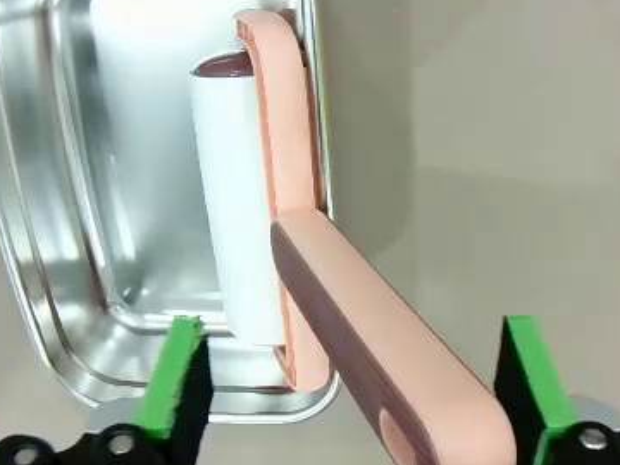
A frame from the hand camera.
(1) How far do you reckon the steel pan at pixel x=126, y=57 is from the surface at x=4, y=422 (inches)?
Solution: I get 9.8 in.
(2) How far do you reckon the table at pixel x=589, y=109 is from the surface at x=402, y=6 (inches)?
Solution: I get 3.3 in.
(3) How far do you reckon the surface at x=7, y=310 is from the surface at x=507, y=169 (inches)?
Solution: I get 10.3 in.
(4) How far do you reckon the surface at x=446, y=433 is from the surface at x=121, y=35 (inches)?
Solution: I get 8.0 in.
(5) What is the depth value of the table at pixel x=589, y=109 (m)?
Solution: 0.225 m or so.
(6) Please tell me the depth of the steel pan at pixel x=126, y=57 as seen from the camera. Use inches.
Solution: Around 9.5 in.
